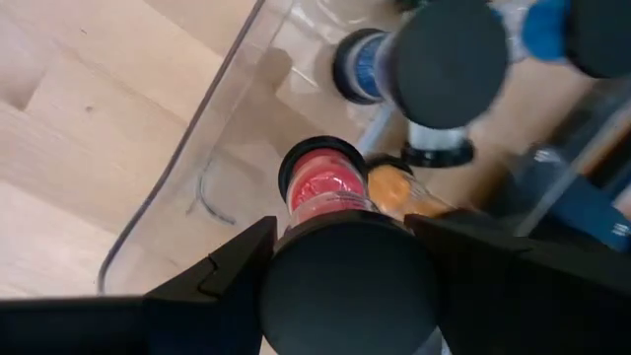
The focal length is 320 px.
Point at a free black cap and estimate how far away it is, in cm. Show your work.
Pixel: (349, 297)
Opposite edges: (263, 282), (436, 282)
Size in pixels = 436 - 263 = 173 px
Actual size ≈ 4.1 cm
Depth = focal length · actual size / size in pixels = 320 · 4.1 / 173 = 7.6 cm
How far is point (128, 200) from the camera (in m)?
0.21
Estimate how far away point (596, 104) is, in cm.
23.7
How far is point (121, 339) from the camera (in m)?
0.04
